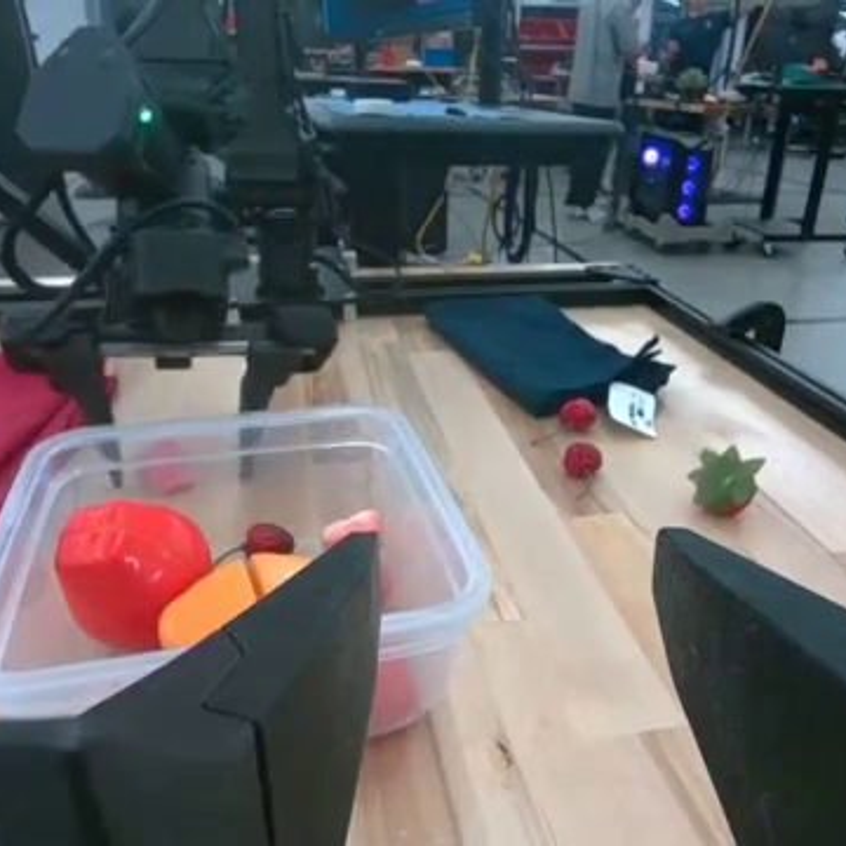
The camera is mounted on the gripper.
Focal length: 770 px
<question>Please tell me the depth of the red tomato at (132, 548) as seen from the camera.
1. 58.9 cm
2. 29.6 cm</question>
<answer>2. 29.6 cm</answer>
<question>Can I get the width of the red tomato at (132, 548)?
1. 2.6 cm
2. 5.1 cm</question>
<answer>2. 5.1 cm</answer>
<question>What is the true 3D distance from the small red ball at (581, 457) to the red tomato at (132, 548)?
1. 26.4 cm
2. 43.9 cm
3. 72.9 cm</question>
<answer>1. 26.4 cm</answer>
